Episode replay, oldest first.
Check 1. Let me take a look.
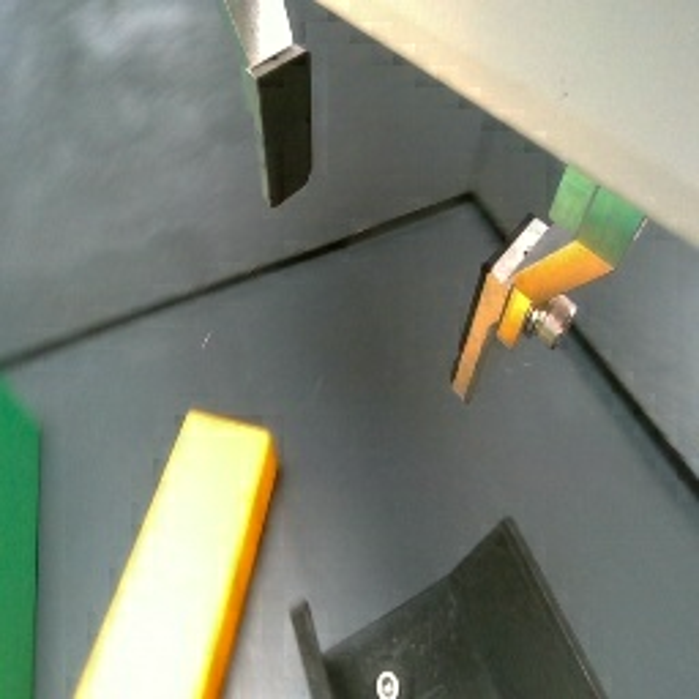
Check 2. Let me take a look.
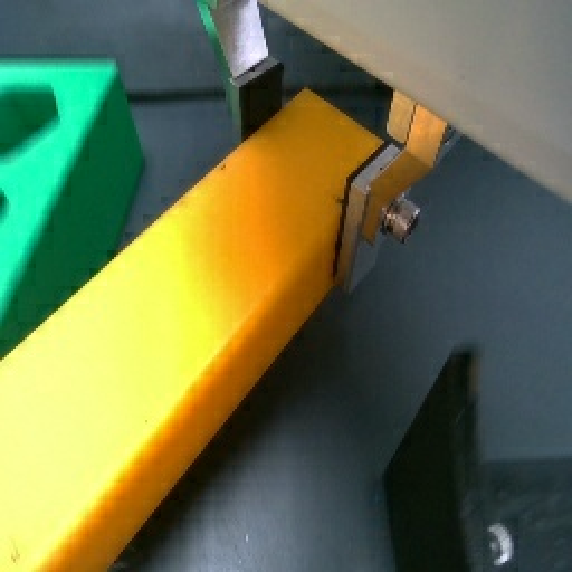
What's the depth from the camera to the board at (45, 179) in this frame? roughly 15 cm
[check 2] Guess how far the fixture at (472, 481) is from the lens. roughly 8 cm
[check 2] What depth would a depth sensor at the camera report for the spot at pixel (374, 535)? roughly 13 cm
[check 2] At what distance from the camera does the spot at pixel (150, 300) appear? roughly 11 cm
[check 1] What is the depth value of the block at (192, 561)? roughly 20 cm
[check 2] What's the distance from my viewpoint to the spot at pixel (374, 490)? roughly 14 cm
